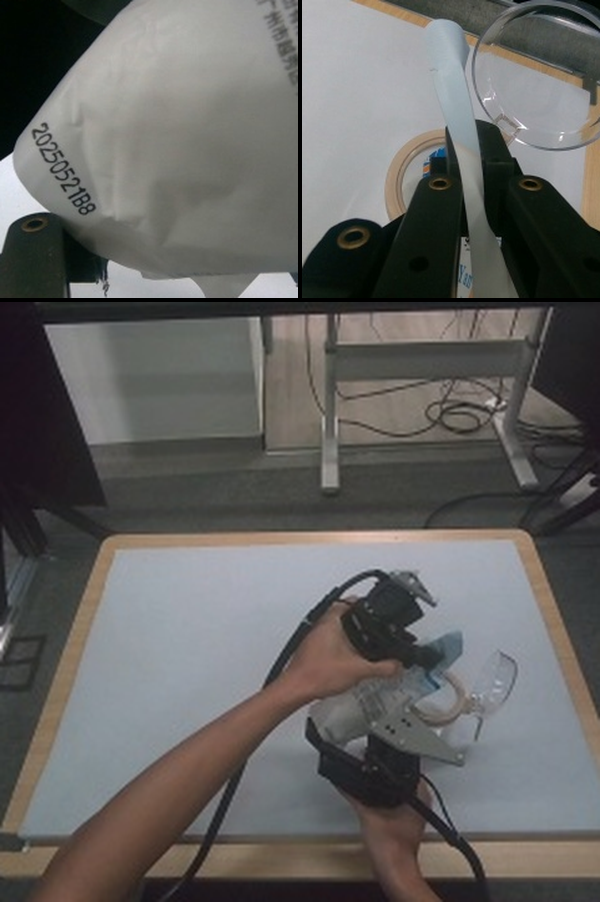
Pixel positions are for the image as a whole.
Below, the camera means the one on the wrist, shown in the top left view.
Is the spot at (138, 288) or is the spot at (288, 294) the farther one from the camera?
The spot at (138, 288)
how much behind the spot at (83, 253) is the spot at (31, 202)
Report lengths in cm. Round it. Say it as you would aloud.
Twenty-three centimetres
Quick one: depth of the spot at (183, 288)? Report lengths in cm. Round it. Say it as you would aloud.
Eighteen centimetres
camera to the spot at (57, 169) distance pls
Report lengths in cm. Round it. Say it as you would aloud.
Seven centimetres
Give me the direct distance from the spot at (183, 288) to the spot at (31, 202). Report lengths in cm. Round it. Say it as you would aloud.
Twenty centimetres
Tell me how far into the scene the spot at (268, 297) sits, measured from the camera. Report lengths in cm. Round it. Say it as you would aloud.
Sixteen centimetres
